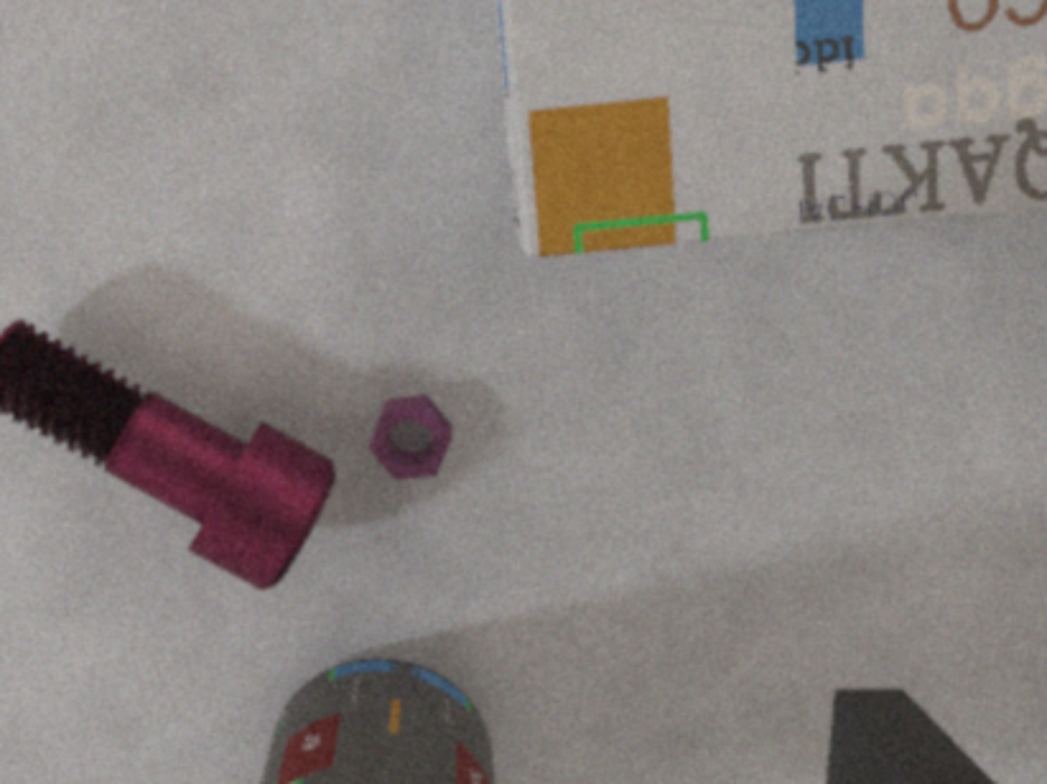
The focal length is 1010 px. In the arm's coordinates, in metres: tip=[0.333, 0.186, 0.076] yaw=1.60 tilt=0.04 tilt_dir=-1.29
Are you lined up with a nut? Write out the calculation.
Nut: at (411, 459)
Going straight down, the gripper lands at: (427, 425)
Error right in the image: about -0.003 m
Error up in the image: about -0.006 m
Image right, in the arm's axes = (cos(yaw), sin(yaw)) = (cos(1.60), sin(1.60)) = (-0.029, 1.000)
Image up, in the arm's axes = (-sin(yaw), cos(yaw)) = (-1.000, -0.029)
Move = error right * image right + error up * image up = -0.003 * (-0.029, 1.000) + (-0.006) * (-1.000, -0.029) = (0.006, -0.003) m
Goal = tip + move = (0.333, 0.186) + (0.006, -0.003) = (0.339, 0.183) m
Distance to move = sqrt(0.006^2 + (-0.003)^2) = 0.007 m
Lined up (within 0.02 m)? 0.007 < 0.02, so yes
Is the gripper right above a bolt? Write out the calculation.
Bolt: at (166, 451)
Going straight down, the gripper lands at: (427, 425)
Error right in the image: about -0.052 m
Error up in the image: about 0.003 m
Image right, in the arm's axes = (cos(yaw), sin(yaw)) = (cos(1.60), sin(1.60)) = (-0.029, 1.000)
Image up, in the arm's axes = (-sin(yaw), cos(yaw)) = (-1.000, -0.029)
Move = error right * image right + error up * image up = -0.052 * (-0.029, 1.000) + 0.003 * (-1.000, -0.029) = (-0.001, -0.052) m
Goal = tip + move = (0.333, 0.186) + (-0.001, -0.052) = (0.332, 0.134) m
Distance to move = sqrt((-0.001)^2 + (-0.052)^2) = 0.052 m
Lined up (within 0.02 m)? 0.052 >= 0.02, so no
